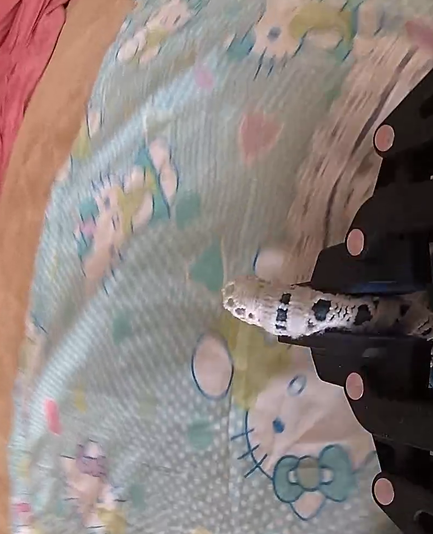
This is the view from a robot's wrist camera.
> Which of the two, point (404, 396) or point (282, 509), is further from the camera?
point (282, 509)
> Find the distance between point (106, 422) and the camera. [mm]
213
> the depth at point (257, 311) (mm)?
102
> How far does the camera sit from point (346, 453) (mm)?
126
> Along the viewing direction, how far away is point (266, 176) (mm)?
180
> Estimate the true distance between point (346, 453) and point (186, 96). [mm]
241
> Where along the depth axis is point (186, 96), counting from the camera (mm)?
223
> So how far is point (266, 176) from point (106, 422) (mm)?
193
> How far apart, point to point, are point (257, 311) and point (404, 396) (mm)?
52
